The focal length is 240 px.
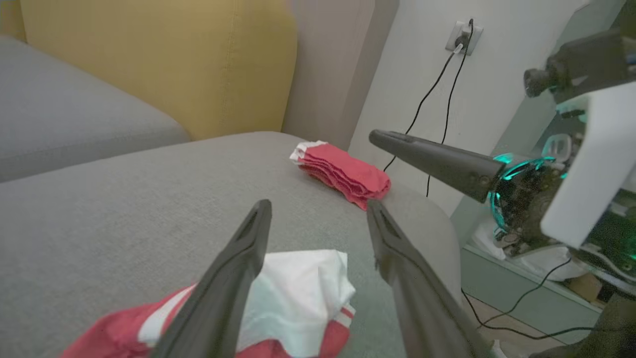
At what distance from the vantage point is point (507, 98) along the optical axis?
2.432 feet

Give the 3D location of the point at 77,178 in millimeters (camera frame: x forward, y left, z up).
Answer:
(261, 270, 13)

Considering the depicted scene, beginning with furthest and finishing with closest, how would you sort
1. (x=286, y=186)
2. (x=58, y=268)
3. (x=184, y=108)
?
(x=184, y=108)
(x=286, y=186)
(x=58, y=268)

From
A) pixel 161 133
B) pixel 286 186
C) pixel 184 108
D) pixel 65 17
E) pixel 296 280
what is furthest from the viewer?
pixel 65 17

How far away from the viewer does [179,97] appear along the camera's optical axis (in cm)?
59.4

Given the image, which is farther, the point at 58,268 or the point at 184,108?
the point at 184,108

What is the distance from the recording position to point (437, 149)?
14.1cm

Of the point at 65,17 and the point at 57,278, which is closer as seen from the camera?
the point at 57,278

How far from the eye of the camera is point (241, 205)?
288 mm

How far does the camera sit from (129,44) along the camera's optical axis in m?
0.603

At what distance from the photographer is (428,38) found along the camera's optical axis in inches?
31.18

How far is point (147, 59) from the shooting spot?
0.595 m

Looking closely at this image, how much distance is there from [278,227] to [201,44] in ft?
1.622

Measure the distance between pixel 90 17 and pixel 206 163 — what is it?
0.708 metres

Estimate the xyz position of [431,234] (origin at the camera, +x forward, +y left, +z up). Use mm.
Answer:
(364, -172, -68)

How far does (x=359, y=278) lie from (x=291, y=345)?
0.145 m

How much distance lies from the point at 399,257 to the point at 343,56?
748mm

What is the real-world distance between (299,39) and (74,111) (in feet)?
1.952

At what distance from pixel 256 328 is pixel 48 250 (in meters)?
0.186

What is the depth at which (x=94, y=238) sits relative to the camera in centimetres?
19.6

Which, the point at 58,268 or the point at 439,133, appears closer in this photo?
the point at 58,268

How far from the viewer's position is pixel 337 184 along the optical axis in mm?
365

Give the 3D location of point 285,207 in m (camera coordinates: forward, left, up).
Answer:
(0.313, 0.041, -0.023)
